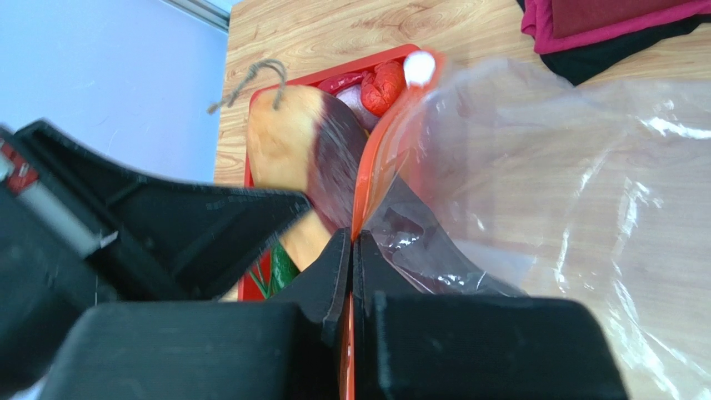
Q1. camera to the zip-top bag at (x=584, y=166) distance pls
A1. 34.5 centimeters

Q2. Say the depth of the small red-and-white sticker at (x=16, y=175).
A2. 12.1 centimeters

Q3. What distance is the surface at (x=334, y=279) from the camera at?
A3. 9.4 centimeters

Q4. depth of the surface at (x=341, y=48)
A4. 55.2 centimeters

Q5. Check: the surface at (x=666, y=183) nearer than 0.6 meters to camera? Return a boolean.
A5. true

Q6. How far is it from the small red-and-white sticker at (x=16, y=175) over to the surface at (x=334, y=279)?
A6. 11.7 centimeters

